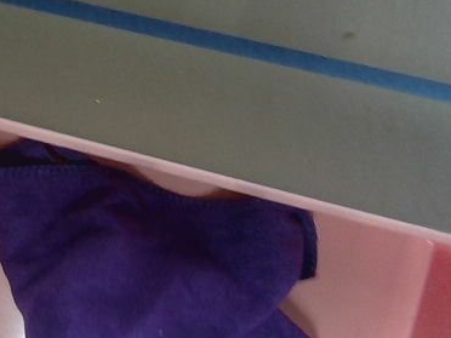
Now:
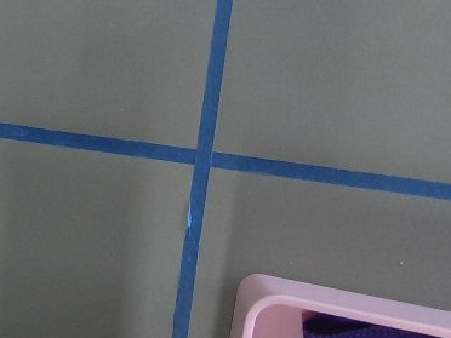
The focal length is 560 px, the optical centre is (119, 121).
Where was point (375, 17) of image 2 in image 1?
out of view
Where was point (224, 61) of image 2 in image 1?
out of view
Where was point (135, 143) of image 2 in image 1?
out of view
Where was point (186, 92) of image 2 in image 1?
out of view
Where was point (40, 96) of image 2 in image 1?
out of view
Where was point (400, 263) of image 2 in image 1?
[96, 101]
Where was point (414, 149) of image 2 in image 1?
out of view
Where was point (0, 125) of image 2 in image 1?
out of view
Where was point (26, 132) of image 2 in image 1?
out of view
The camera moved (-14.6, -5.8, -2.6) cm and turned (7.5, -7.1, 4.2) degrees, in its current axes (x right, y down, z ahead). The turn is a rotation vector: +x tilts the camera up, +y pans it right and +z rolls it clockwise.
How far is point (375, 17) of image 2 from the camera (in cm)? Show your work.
Match in image 1: out of view, so can't triangulate
Depth by eye ≈ 35.7 cm
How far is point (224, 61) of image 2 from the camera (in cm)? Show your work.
Match in image 1: out of view, so can't triangulate
Depth by eye ≈ 36.5 cm
